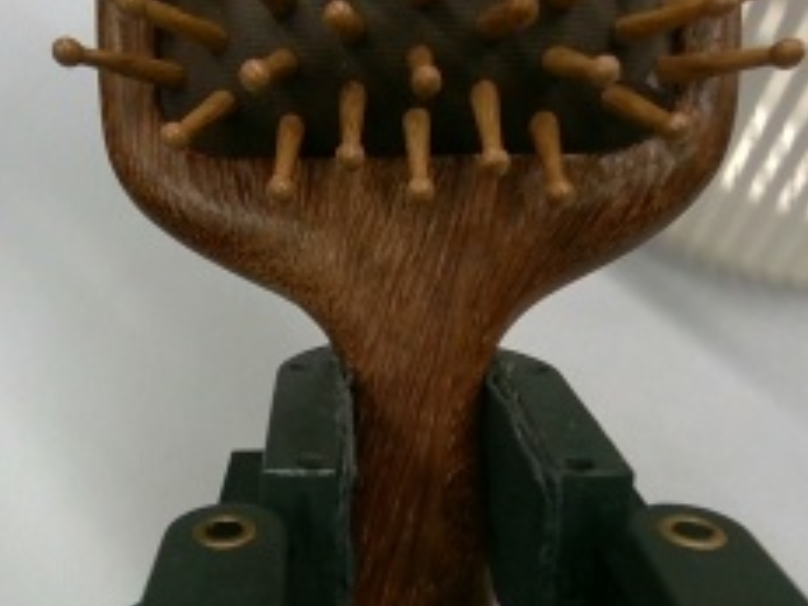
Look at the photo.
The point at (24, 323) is 0.00 m above the table.
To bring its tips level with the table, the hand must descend 0.08 m.
